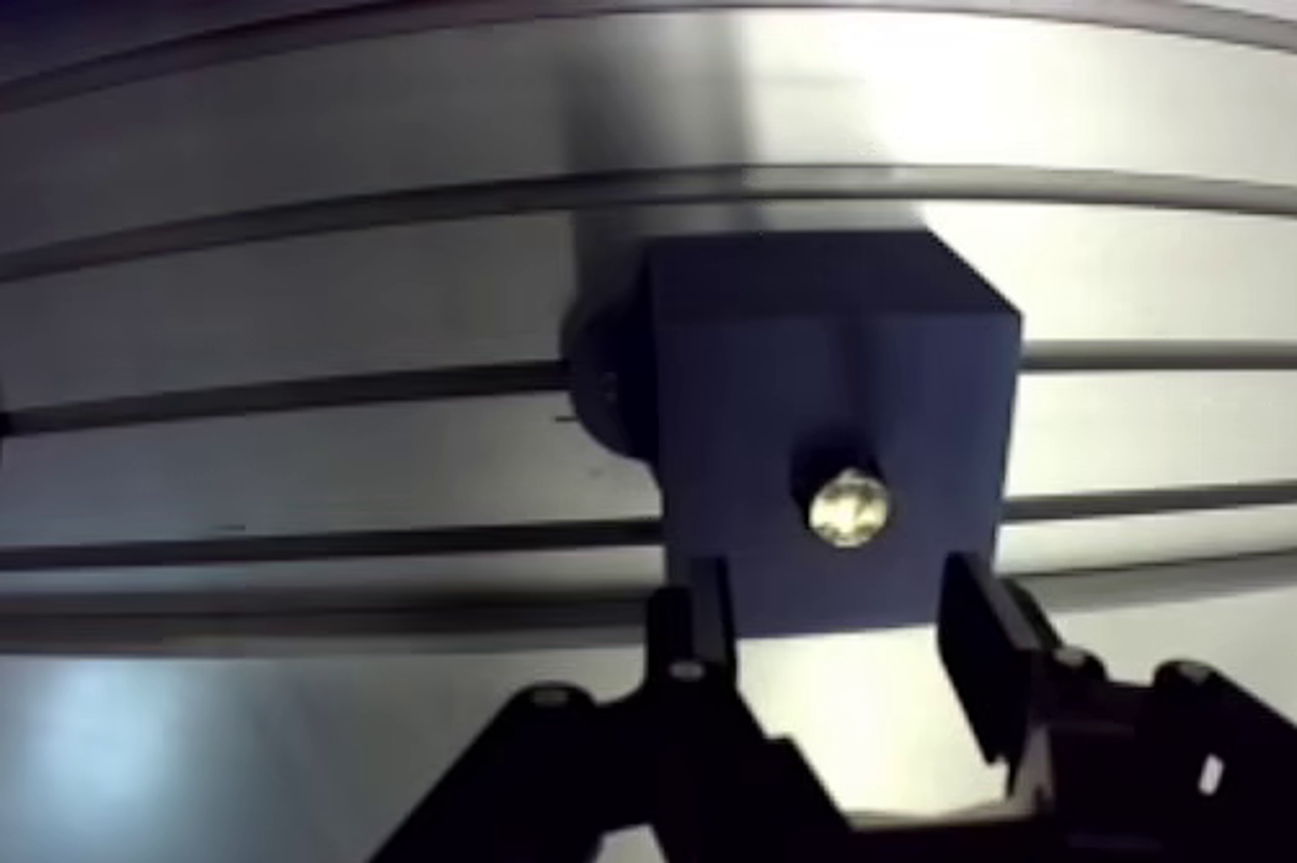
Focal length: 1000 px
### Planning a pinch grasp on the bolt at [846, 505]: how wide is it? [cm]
1.6 cm.

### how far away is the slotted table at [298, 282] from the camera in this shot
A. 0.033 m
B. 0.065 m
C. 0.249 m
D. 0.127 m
C. 0.249 m

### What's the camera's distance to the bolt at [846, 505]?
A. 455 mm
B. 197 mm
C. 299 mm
B. 197 mm

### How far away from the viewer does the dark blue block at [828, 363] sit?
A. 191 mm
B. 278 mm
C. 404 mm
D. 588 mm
A. 191 mm

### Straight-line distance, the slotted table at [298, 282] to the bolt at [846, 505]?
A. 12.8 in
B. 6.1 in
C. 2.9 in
B. 6.1 in

